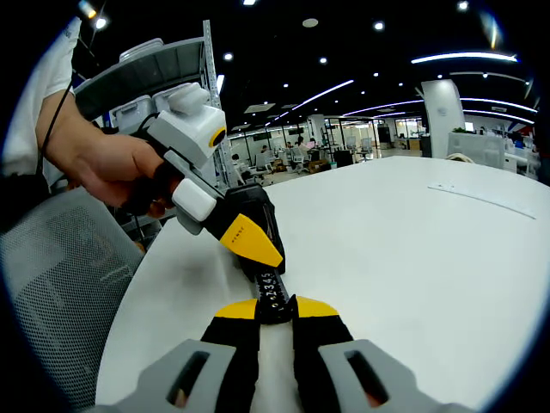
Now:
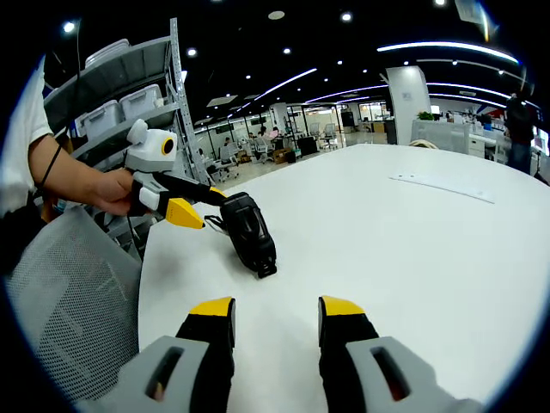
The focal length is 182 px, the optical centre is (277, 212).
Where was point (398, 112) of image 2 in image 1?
[433, 128]
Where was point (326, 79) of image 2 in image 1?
[362, 92]
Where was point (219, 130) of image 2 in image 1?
[256, 137]
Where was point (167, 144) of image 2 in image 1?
moved
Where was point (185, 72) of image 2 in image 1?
[221, 77]
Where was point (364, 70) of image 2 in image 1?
[400, 84]
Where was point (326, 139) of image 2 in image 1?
[362, 154]
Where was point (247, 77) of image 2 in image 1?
[285, 85]
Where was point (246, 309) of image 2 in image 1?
hidden
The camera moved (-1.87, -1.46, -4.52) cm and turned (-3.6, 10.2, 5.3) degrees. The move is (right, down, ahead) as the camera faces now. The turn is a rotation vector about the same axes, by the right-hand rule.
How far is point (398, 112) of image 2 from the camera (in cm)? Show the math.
Same point in image 1: (433, 128)
Lens distortion: too large to triangulate
Depth by eye ≈ 360.5 cm
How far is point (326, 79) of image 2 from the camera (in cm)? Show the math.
Same point in image 1: (362, 92)
Lens distortion: too large to triangulate
Depth by eye ≈ 450.4 cm
